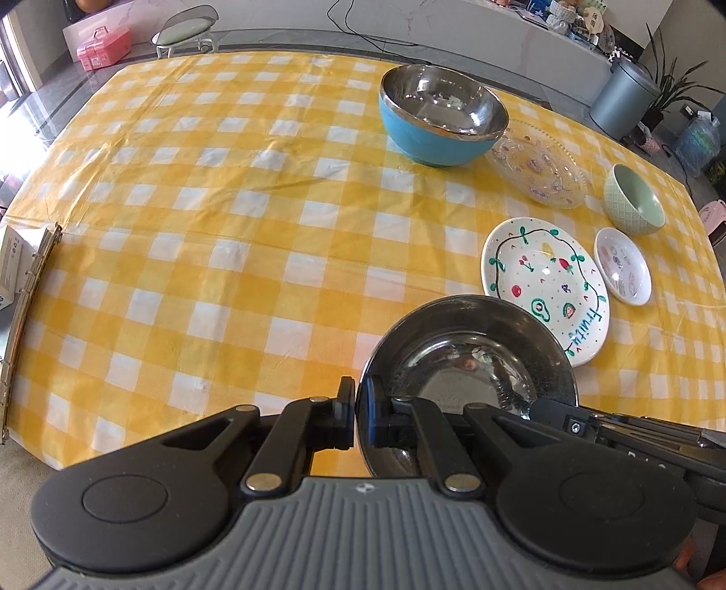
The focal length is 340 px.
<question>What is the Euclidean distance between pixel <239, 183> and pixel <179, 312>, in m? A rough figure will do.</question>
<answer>0.13 metres</answer>
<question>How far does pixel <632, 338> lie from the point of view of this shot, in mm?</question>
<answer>The depth is 277 millimetres.</answer>
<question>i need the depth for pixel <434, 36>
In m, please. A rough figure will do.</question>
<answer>1.19 metres.</answer>
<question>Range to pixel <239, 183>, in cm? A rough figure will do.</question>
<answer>29 centimetres.</answer>
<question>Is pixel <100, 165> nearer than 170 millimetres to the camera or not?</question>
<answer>No</answer>
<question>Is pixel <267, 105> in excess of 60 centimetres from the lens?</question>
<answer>No</answer>
